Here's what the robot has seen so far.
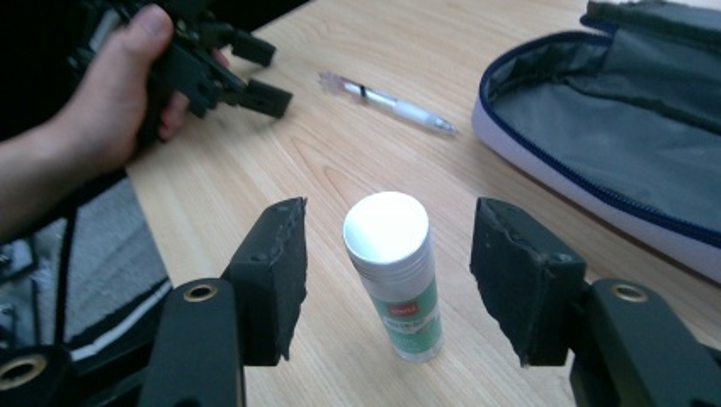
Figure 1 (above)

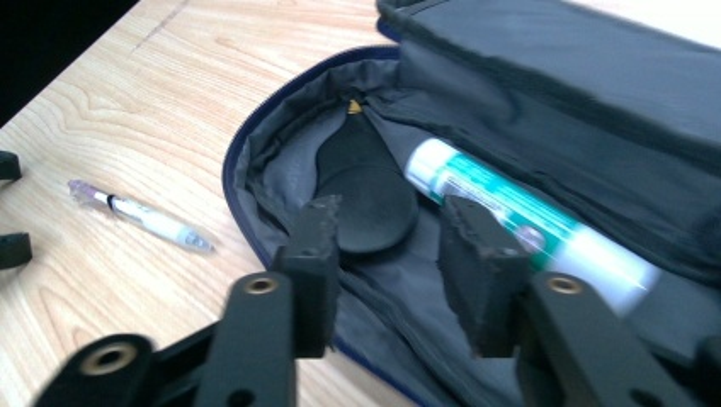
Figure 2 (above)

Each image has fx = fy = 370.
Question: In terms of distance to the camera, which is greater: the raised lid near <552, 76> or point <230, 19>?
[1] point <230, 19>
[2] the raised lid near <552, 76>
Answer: 1

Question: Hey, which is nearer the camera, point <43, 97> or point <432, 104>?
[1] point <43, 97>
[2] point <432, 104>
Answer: 2

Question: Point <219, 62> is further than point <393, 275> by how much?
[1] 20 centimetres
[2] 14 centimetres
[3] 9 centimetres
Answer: 2

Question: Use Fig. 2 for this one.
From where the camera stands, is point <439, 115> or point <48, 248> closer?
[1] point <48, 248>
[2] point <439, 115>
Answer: 2

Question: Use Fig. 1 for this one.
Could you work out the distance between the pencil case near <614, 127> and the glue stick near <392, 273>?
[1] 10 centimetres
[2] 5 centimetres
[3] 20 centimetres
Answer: 3

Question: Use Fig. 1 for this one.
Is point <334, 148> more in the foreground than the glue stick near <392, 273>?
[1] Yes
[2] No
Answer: 2

